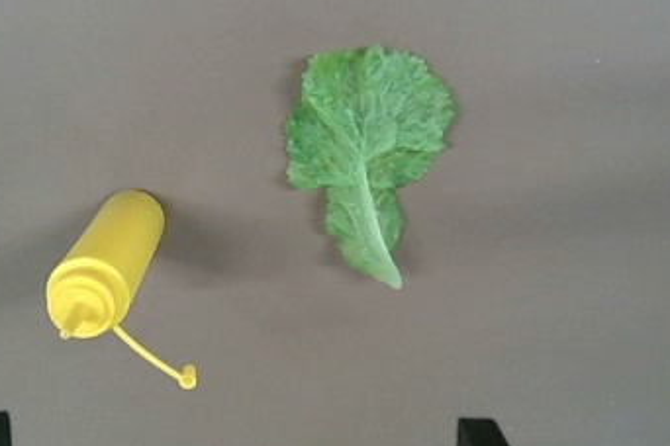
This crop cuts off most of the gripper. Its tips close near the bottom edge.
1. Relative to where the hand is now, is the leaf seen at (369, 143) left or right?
Right.
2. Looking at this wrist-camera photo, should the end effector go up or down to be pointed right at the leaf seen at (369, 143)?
Up.
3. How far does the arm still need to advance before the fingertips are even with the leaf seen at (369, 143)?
36.7 cm.
